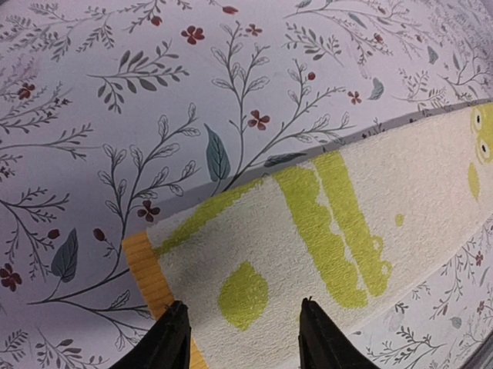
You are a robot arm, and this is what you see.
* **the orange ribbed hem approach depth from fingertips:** 3.6 centimetres
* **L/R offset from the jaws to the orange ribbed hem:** 5.5 centimetres left
